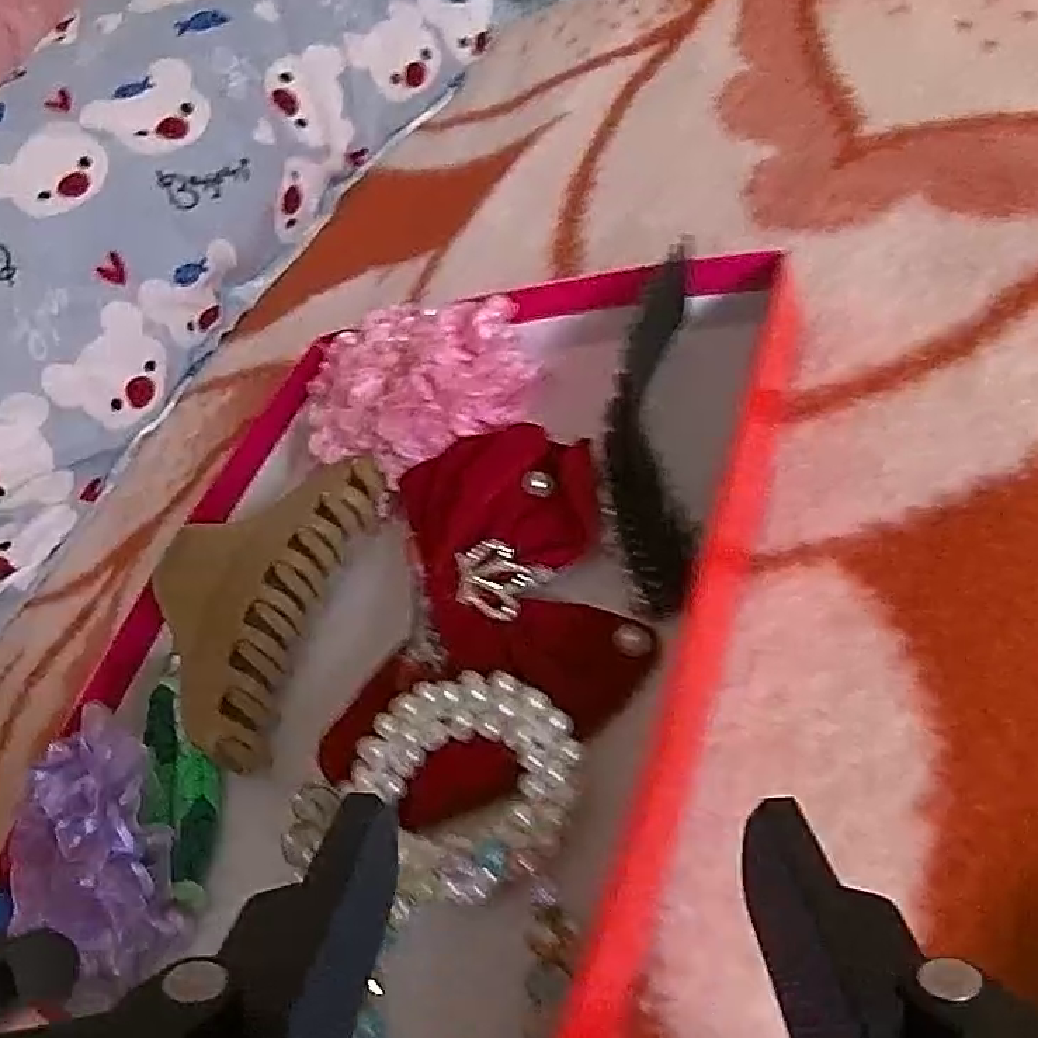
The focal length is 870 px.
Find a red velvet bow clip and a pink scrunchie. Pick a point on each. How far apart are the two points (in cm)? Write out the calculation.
Red velvet bow clip: pixel (500, 511), depth ~ 25.1 cm
Pink scrunchie: pixel (422, 378), depth ~ 28.3 cm
Gap across the image ~ 5.6 cm
Depth gap = 28.3 - 25.1 = 3.2 cm
Total distance = sqrt(gap across the image**2 + depth gap**2) = sqrt(5.6**2 + 3.2**2) = 6.4 cm
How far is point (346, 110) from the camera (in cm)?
48.0
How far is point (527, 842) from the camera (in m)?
0.18
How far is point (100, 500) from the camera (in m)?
0.44
